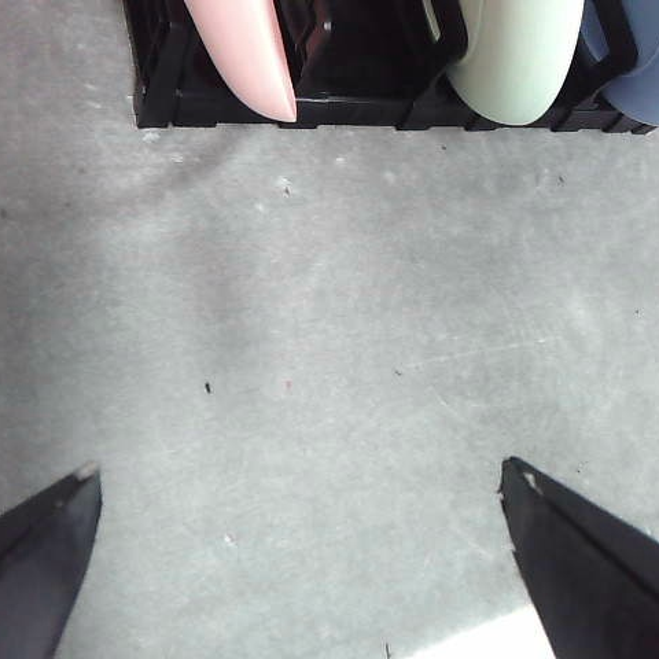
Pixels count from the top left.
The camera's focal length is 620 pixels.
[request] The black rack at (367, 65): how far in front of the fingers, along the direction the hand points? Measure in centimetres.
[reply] 31.8cm
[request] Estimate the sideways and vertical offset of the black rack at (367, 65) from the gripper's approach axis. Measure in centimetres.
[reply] Right 3.9cm / up 8.9cm
